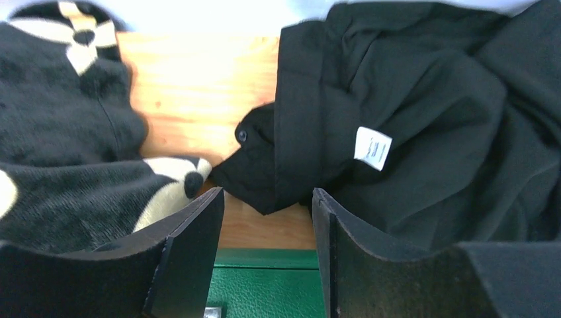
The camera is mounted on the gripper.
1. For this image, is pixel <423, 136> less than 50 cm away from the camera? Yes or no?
yes
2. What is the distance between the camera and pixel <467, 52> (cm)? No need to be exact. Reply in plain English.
The camera sees pixel <467, 52> at a depth of 31 cm.
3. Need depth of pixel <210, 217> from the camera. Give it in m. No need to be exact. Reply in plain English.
The range from the camera to pixel <210, 217> is 0.12 m.
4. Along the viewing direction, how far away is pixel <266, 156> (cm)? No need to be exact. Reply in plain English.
From the viewpoint of this photo, pixel <266, 156> is 35 cm away.
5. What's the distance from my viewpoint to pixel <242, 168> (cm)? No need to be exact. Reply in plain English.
Pixel <242, 168> sits 36 cm from the camera.
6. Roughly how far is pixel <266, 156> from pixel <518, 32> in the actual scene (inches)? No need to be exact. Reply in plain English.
The estimated distance from pixel <518, 32> to pixel <266, 156> is 12 in.
